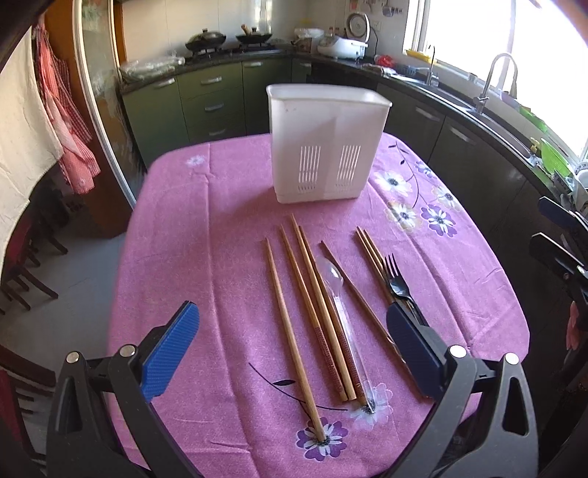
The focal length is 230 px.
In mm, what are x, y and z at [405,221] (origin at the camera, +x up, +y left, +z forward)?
(30, -172, 313)

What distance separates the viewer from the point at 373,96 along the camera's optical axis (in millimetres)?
242

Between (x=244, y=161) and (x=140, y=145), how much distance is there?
1483 millimetres

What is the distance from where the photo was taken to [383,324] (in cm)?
21.9

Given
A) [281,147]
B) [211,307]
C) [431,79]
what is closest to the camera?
[211,307]

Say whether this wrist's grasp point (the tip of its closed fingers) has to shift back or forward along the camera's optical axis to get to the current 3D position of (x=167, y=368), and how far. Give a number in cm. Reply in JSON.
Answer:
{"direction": "back", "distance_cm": 5.9}

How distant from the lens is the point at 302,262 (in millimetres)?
265

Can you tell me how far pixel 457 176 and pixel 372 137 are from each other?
74.7 centimetres

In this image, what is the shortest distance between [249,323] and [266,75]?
1759 millimetres

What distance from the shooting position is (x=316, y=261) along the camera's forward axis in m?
0.262

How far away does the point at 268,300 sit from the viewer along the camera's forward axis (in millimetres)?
236

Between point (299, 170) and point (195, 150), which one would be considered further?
point (195, 150)

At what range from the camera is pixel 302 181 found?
29.3 centimetres

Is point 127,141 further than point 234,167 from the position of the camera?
Yes

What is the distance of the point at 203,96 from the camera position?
1.283 m

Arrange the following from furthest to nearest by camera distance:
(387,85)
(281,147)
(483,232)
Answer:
(387,85)
(483,232)
(281,147)

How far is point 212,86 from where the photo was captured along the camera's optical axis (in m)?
1.250

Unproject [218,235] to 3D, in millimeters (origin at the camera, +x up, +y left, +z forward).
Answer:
(7, 97, 286)

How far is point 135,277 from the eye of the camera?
24.0cm

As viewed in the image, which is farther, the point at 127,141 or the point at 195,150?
the point at 127,141

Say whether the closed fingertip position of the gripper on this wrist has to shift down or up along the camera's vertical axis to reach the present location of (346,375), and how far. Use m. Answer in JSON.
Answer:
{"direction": "down", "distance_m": 0.092}

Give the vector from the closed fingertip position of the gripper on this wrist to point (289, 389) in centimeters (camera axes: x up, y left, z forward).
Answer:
(-10.4, 0.2, 4.8)

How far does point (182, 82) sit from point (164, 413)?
66.53 inches

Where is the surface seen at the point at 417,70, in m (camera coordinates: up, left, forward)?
(1.025, -0.756, 0.912)

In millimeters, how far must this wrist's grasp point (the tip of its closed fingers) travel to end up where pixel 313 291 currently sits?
116

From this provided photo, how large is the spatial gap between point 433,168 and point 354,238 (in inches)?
31.81

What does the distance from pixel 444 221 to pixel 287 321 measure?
303mm
